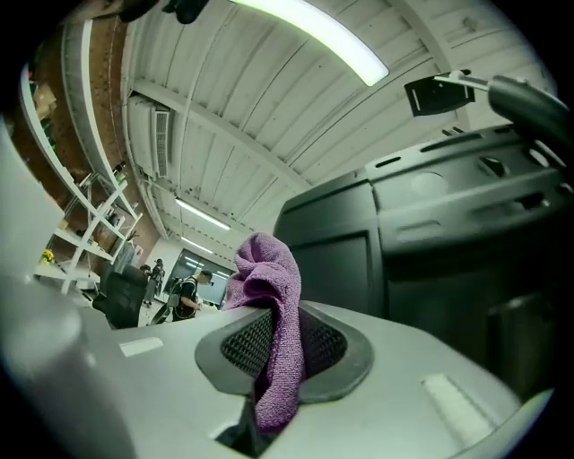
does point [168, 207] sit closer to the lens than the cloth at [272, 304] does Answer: No
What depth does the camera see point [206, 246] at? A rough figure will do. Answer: Around 4.1m
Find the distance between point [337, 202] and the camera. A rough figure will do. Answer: Around 0.3m
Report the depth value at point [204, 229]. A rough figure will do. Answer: Around 3.7m
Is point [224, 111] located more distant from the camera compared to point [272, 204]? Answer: No
